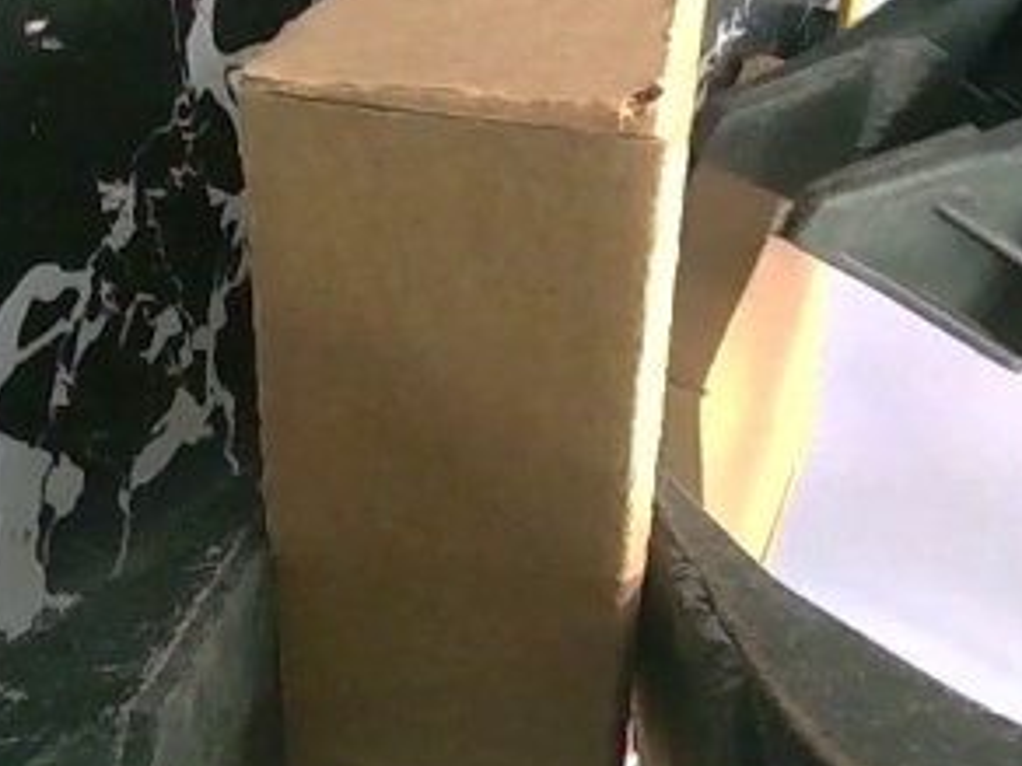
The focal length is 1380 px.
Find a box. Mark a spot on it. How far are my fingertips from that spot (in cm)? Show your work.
Where the fingertips would meet: pixel (462, 491), depth ≈ 14.9 cm
Box: pixel (460, 134), depth ≈ 9.2 cm
Ahead = object depth - fingertip depth = 9.2 - 14.9 = -5.7 cm
Right of the fingertips ≈ 0.1 cm
Down from the fingertips ≈ -3.1 cm
Total distance = sqrt(ahead^2 + right^2 + down^2) = sqrt((-5.7)^2 + 0.1^2 + (-3.1)^2) = 6.5 cm
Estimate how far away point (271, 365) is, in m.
0.104
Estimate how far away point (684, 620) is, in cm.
10.0
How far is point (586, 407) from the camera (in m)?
0.101
